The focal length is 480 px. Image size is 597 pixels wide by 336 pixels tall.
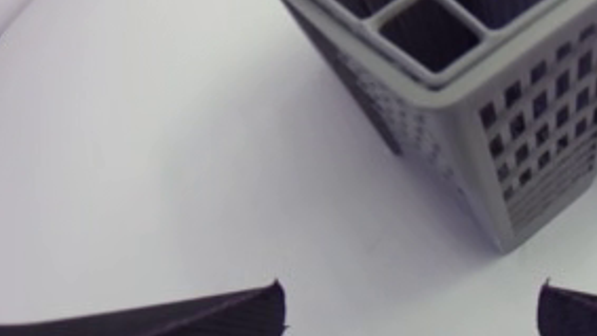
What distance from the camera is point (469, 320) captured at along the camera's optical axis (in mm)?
165

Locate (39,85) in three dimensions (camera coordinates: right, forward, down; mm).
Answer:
(-263, 423, -79)

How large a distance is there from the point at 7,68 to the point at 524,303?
1.926 feet

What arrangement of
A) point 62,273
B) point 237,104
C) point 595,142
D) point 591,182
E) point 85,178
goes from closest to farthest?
point 595,142
point 591,182
point 237,104
point 62,273
point 85,178

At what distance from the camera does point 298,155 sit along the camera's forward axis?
23.4 centimetres

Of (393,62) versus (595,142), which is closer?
(393,62)

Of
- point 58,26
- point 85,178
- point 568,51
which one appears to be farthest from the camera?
point 58,26

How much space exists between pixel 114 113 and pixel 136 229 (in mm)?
101

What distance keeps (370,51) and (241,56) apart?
190mm

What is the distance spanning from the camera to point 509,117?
0.101 m

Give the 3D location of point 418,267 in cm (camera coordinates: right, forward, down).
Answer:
(4.7, 18.3, 4.0)

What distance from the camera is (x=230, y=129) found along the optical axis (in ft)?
0.861

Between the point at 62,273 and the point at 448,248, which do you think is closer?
the point at 448,248

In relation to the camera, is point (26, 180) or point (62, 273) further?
point (26, 180)

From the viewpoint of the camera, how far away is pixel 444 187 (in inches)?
7.47

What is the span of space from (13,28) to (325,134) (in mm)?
555

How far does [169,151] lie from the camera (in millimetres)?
281

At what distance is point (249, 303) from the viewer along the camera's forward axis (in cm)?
9.9

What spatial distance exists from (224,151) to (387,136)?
0.321 feet

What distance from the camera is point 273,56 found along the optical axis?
271mm

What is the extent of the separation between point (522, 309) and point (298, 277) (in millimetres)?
96

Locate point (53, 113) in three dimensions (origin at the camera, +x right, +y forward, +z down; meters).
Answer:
(-0.218, 0.380, -0.047)

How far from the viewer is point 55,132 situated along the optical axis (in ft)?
1.199
